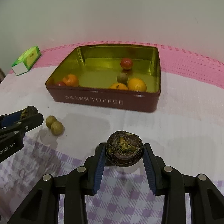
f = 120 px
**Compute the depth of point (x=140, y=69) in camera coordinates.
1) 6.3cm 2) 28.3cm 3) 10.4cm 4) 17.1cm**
2

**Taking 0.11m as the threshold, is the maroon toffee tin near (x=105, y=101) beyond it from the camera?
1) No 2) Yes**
2

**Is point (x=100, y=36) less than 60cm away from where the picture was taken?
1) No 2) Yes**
2

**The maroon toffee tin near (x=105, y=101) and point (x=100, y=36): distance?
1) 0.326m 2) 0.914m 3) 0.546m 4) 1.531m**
1

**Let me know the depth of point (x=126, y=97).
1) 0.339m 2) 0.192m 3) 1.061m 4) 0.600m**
2

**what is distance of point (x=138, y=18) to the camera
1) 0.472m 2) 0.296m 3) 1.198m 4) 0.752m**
2

